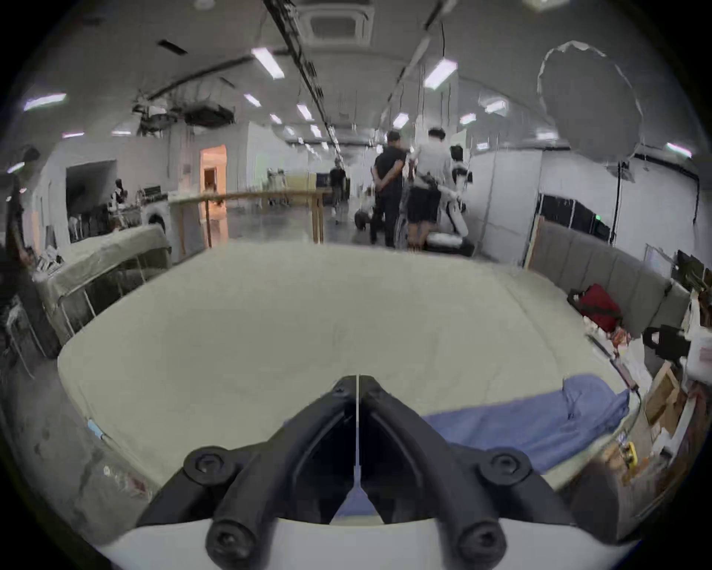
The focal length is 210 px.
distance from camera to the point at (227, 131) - 4790 mm.
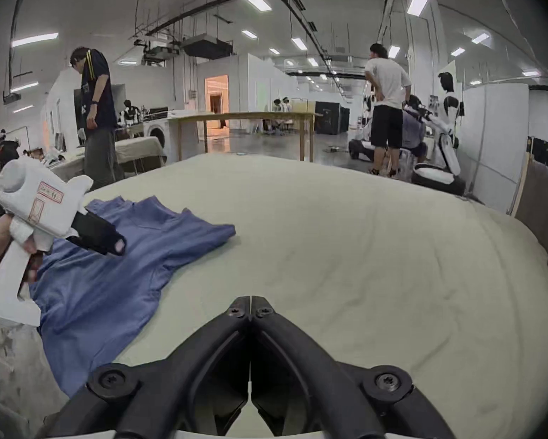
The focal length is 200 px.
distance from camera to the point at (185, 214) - 434 mm.
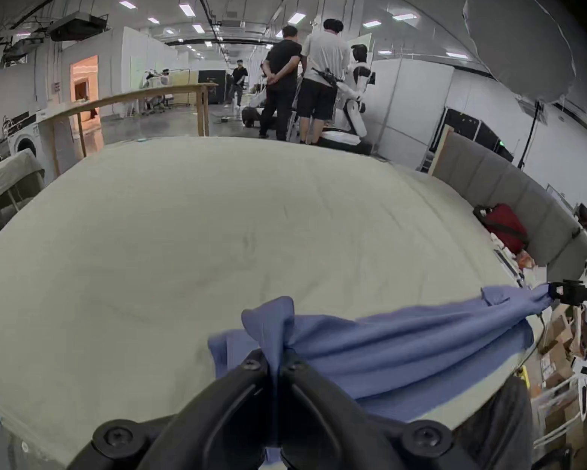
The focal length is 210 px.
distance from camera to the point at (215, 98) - 6146 mm.
